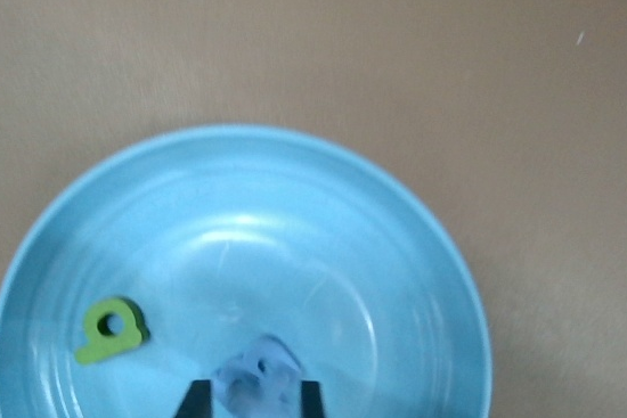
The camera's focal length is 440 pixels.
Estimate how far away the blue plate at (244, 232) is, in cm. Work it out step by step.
Real size: about 18.4 cm
Edge pixels: (0, 293), (478, 298)
Apparent size = sqrt((478 - 0)^2 + (298 - 293)^2) = 478 px
Depth = focal length * real size / apparent size = 440 * 18.4 / 478 = 16.9 cm
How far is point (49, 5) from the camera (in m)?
0.183
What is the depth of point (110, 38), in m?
0.184
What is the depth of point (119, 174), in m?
0.170
